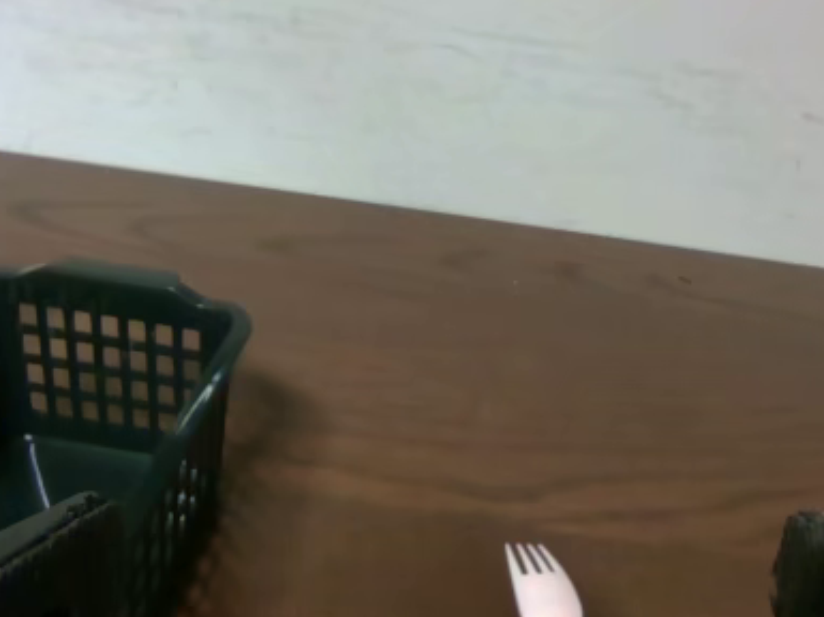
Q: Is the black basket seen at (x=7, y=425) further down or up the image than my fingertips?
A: In the image, the black basket seen at (x=7, y=425) appears further up.
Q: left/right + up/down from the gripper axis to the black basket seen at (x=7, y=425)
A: Shift 20.1 centimetres left and 11.0 centimetres down.
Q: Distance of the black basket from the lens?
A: Estimated at 31.5 centimetres.
